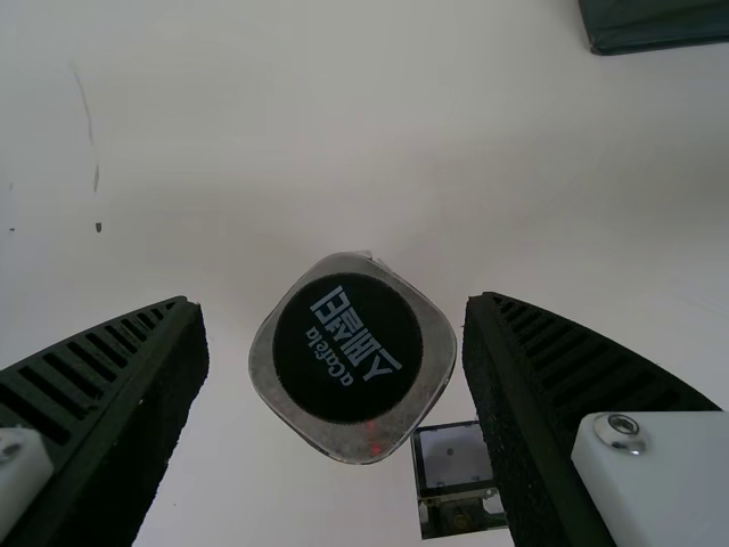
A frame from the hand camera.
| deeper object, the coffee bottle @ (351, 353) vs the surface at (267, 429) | The surface at (267, 429). |
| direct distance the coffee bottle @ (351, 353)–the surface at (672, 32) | 35.1 centimeters. |
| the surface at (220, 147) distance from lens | 30.8 centimeters. |
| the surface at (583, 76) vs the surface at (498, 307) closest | The surface at (498, 307). |
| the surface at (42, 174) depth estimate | 30.5 centimeters. |
